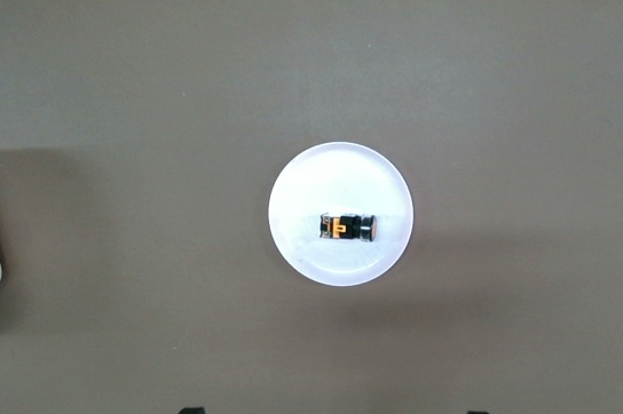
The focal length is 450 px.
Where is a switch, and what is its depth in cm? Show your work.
Pixel: (347, 227)
Endpoints: (319, 227), (374, 228)
Size in the image = sqrt((374 - 319)**2 + (228 - 227)**2) = 55 px
Actual size ~ 6.9 cm
Depth = focal length * actual size / size in the image = 450 * 6.9 / 55 = 56.5 cm
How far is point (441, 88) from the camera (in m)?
0.54
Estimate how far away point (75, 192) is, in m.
0.59
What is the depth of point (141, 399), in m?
0.66
